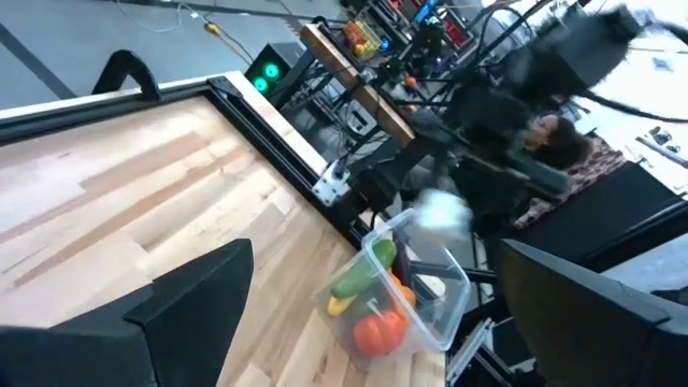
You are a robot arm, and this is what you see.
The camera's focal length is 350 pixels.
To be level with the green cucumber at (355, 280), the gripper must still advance 335mm.
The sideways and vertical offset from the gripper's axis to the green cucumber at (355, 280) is 2mm to the right and 229mm down.
